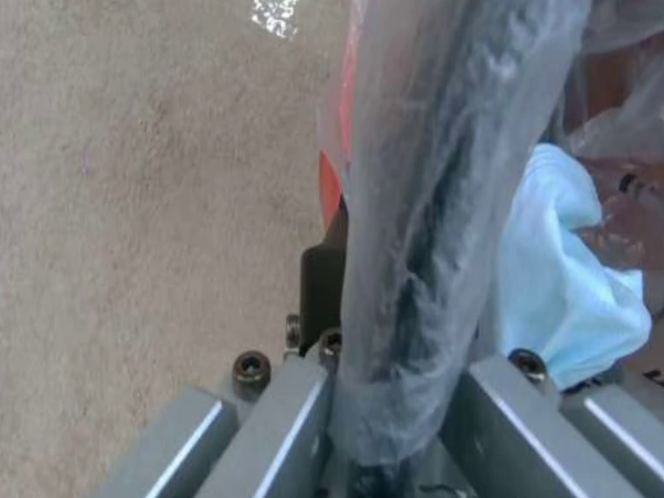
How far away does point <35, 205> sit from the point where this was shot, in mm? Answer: Approx. 405 millimeters.
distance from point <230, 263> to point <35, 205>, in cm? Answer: Approx. 19.6 centimeters.
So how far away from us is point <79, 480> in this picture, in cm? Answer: Approx. 38.8 centimeters.
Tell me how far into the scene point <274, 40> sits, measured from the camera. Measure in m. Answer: Approx. 0.443 meters.
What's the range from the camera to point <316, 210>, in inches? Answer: Approx. 17.0 inches.
